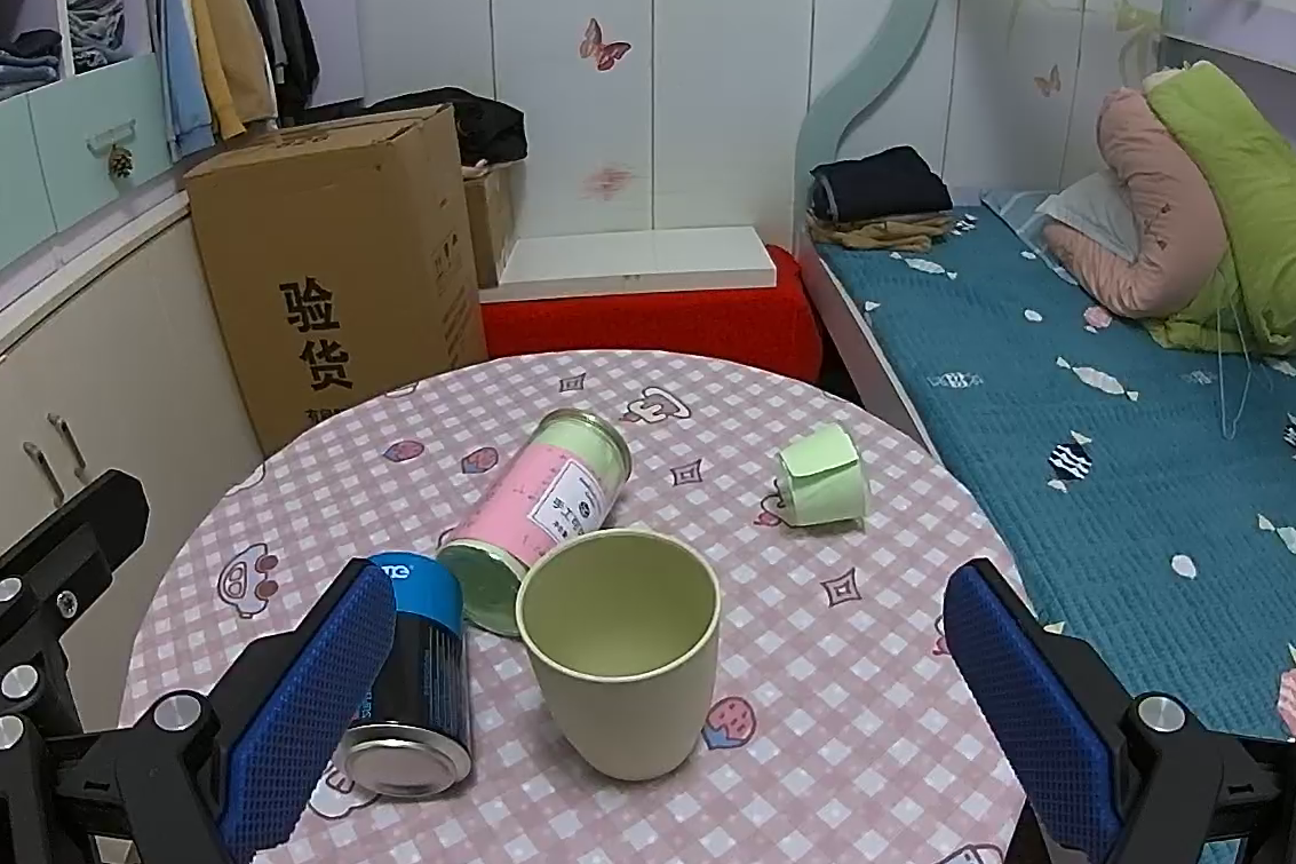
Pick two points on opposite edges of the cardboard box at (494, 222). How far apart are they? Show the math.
Actual span ≈ 27.0 cm
Edges: (491, 166), (499, 280)
Apparent span = sqrt((499 - 491)^2 + (280 - 166)^2) = 114 px
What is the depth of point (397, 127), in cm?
109.6
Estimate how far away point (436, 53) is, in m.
1.595
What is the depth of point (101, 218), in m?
0.910
